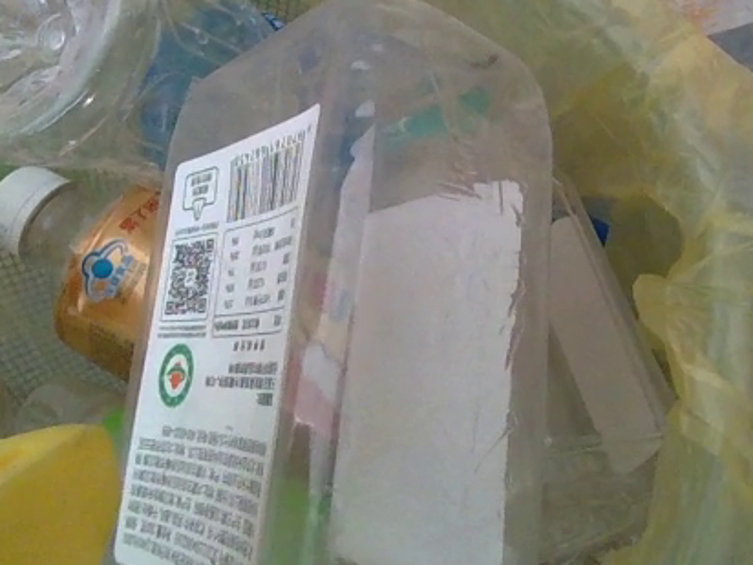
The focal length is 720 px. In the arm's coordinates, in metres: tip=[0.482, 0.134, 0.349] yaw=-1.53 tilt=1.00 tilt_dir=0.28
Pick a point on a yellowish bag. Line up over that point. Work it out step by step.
Yellowish bag: pixel (700, 165)
Going straight down, the gripper lands at: (693, 549)
Offset right in the image ≈ 0.035 m
Offset up in the image ≈ 0.061 m
Image right, in the arm's axes = (cos(yaw), sin(yaw)) = (cos(-1.53), sin(-1.53)) = (0.041, -0.999)
Image up, in the arm's axes = (-sin(yaw), cos(yaw)) = (0.999, 0.041)
Move = offset right × image right + offset up × image up = 0.035 × (0.041, -0.999) + 0.061 × (0.999, 0.041) = (0.062, -0.032) m
New position = tip + move = (0.482, 0.134) + (0.062, -0.032) = (0.544, 0.102) m
Length of the move = √(0.062² + (-0.032)²) = 0.070 m
Already lined up (within 0.02 m)? 0.070 ≥ 0.02, so no
